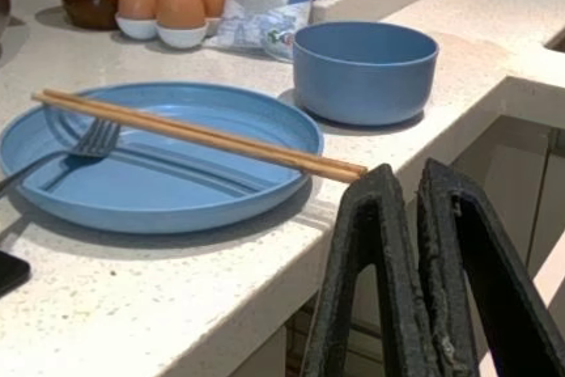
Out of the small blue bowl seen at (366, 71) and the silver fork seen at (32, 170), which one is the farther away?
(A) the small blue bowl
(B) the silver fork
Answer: (A) the small blue bowl
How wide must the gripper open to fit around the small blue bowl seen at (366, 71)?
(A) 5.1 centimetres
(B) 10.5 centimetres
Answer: (B) 10.5 centimetres
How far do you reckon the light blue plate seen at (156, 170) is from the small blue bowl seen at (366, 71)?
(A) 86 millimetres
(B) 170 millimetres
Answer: (B) 170 millimetres
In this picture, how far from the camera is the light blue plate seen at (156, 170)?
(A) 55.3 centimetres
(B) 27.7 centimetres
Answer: (A) 55.3 centimetres
